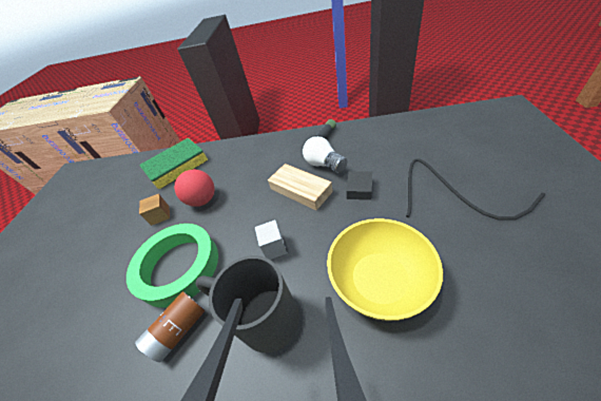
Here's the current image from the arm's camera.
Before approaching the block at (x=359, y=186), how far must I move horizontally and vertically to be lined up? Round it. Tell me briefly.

4 inches right and 0 inches up, then it's aligned.

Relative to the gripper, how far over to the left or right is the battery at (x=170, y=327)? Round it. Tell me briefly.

Probably 5 inches left.

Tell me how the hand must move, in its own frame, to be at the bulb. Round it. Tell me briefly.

I'd say 2 inches right, 2 inches up and 11 inches forward.

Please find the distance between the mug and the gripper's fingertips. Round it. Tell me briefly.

Estimated at 7 inches.

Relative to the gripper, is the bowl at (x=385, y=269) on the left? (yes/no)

No

